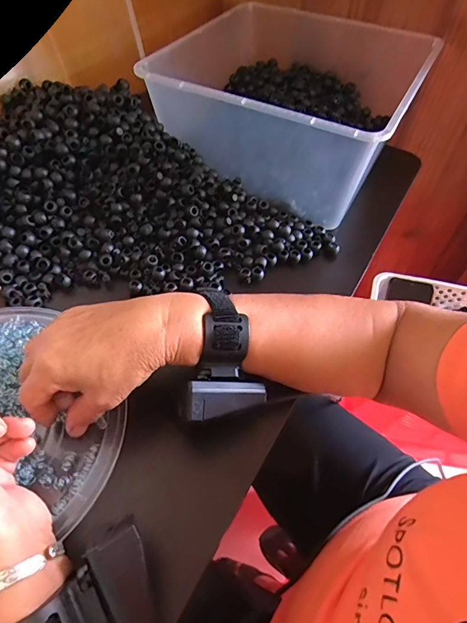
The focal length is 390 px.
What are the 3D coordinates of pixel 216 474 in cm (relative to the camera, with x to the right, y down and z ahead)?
(-1.6, 15.4, 37.2)

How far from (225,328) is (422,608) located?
0.194 metres

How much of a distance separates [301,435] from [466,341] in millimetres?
282

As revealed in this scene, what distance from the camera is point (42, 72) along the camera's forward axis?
519mm

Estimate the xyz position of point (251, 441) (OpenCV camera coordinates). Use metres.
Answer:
(0.017, 0.125, 0.379)

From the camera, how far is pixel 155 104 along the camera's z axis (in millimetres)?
476

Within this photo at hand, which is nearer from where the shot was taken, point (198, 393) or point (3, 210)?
point (198, 393)

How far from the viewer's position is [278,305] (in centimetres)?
32.5

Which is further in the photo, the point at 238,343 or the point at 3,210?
the point at 3,210

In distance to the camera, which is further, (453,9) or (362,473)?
(453,9)

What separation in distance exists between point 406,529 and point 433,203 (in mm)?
677

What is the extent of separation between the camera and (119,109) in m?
0.475

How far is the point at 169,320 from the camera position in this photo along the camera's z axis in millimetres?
289

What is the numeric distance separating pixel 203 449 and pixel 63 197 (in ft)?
1.041

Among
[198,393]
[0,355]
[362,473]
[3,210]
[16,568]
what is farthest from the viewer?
[362,473]

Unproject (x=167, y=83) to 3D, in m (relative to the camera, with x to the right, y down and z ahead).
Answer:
(-0.073, -0.253, 0.432)

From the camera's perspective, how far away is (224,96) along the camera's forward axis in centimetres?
41.4

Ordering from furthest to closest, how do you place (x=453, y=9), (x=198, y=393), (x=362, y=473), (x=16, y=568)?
(x=453, y=9) > (x=362, y=473) > (x=198, y=393) > (x=16, y=568)

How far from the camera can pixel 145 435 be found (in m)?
0.384

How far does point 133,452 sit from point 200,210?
0.911 ft

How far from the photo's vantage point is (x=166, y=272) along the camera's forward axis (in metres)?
0.430

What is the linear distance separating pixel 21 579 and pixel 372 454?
40.1 centimetres

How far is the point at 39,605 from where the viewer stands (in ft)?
0.680
